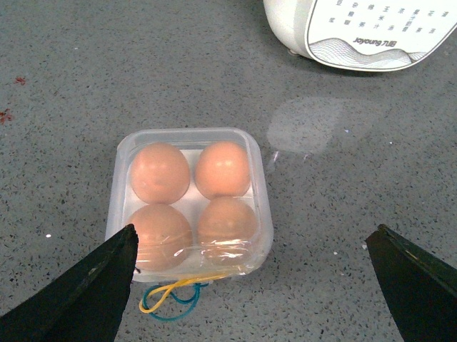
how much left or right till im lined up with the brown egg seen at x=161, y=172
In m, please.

Probably 0.051 m to the left.

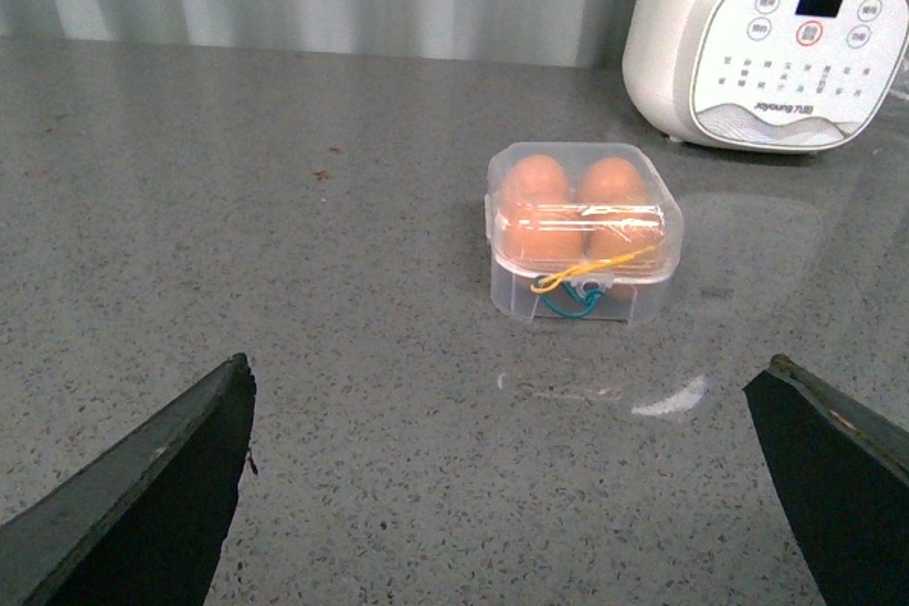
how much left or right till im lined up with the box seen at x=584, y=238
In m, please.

Probably 0.061 m to the right.

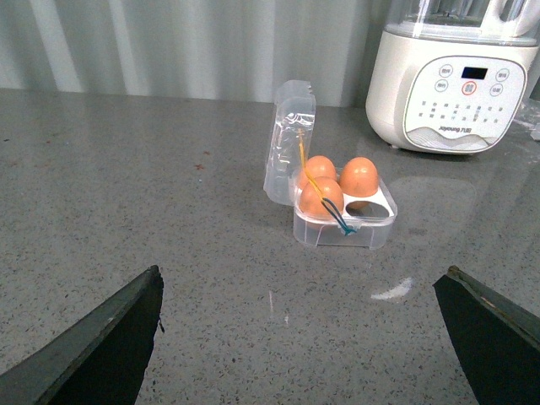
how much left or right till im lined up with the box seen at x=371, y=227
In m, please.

Probably 0.087 m to the right.

